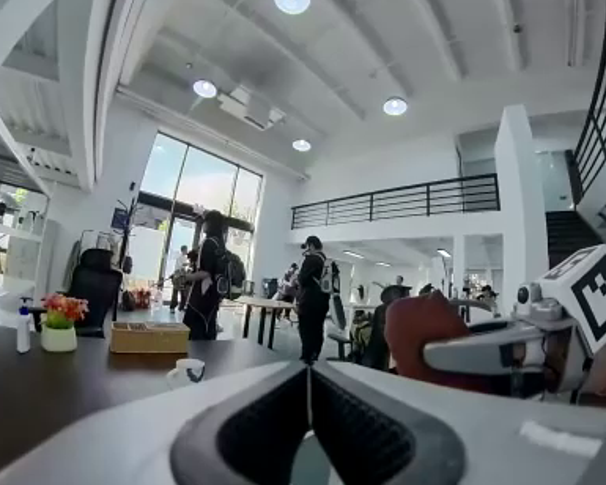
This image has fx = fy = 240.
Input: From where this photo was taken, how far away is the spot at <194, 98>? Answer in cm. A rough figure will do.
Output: Maybe 531 cm.
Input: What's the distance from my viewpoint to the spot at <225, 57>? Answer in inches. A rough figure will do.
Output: I'd estimate 172 in.
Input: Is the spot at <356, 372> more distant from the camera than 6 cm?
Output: Yes.
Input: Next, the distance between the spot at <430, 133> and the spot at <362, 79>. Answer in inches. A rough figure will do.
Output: Somewhere around 78 in.
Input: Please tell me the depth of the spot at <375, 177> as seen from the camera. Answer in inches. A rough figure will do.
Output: It's about 229 in away.
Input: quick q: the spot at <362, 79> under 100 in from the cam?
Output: No.
